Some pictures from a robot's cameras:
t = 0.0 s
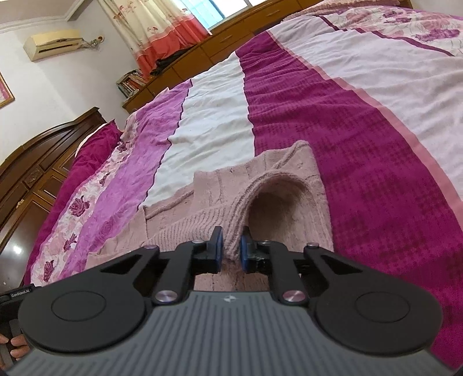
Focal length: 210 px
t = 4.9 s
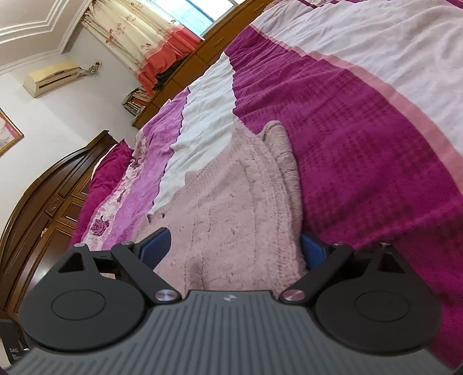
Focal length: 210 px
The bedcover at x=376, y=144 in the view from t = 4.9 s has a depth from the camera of 0.122 m.
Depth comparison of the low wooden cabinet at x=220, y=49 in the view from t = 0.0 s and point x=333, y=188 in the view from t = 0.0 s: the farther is the low wooden cabinet at x=220, y=49 in the view from t = 0.0 s.
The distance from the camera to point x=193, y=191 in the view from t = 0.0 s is 0.338 m.
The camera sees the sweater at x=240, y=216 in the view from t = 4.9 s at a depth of 0.176 m.
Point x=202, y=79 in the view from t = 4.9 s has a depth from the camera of 0.973 m.
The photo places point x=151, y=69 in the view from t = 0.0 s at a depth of 2.167 m.
